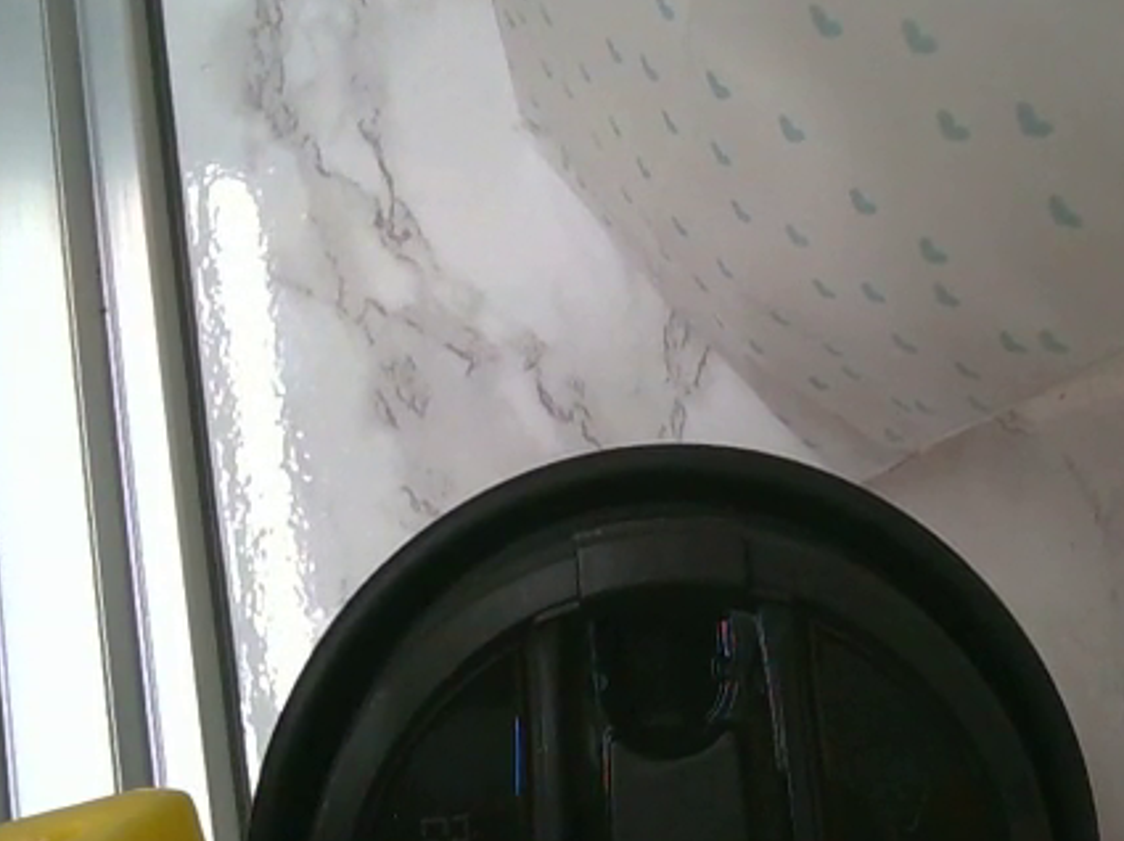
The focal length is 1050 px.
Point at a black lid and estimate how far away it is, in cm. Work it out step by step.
Location: (670, 765)
Edges: (265, 759), (1080, 759)
Span in pixels = 1080 - 265 = 815 px
Real span: about 8.2 cm
Distance = focal length * real span / span in pixels = 1050 * 8.2 / 815 = 10.6 cm
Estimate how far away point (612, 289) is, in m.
0.23
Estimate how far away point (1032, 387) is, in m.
0.12
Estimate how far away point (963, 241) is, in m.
0.10
